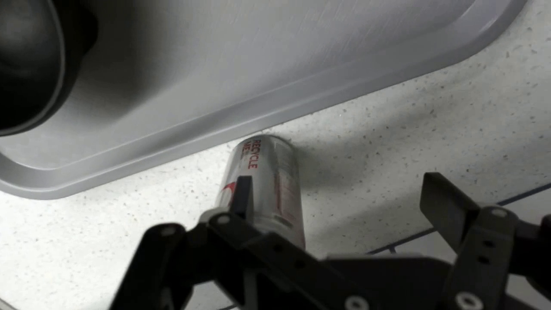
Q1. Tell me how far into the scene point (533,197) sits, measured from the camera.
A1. Estimated at 10.8 inches.

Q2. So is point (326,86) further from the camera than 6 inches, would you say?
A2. Yep

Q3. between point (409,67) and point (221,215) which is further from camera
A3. Point (409,67).

